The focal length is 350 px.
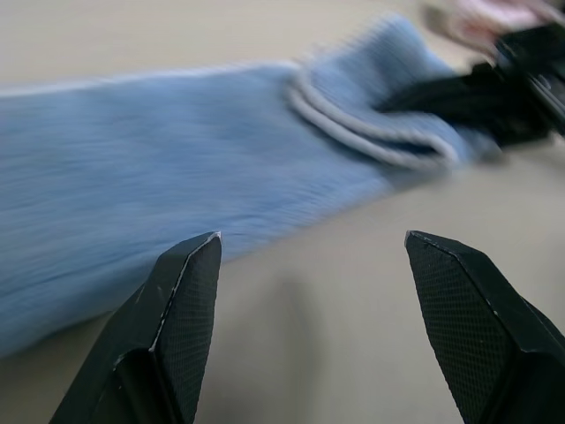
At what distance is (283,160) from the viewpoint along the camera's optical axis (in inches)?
6.31

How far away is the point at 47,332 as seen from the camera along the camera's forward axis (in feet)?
0.297

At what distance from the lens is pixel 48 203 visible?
4.42 inches

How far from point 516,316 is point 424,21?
415 millimetres

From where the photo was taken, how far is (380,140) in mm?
178

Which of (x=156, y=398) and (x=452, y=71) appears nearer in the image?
(x=156, y=398)

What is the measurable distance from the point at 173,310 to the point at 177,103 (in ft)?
0.426

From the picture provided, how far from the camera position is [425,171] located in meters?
0.179

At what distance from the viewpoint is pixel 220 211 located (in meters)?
0.131

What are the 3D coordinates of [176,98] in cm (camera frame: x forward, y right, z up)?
(17.1, -5.3, 5.7)

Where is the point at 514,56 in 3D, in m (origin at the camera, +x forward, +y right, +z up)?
(0.168, 0.113, 0.077)

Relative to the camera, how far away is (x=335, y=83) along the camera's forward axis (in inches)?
7.86

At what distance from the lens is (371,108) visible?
0.630ft

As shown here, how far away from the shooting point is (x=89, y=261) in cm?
10.1

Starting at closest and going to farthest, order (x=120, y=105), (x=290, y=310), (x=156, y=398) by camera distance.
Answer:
(x=156, y=398), (x=290, y=310), (x=120, y=105)

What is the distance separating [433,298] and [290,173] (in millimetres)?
84

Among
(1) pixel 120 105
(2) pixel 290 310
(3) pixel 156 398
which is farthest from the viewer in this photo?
(1) pixel 120 105

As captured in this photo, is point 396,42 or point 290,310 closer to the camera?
point 290,310

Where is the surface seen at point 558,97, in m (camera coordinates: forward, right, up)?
(0.163, 0.130, 0.055)

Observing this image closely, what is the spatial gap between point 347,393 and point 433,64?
191 millimetres

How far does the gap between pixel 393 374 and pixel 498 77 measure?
0.167 meters

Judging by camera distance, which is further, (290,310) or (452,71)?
(452,71)

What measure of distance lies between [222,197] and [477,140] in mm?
149
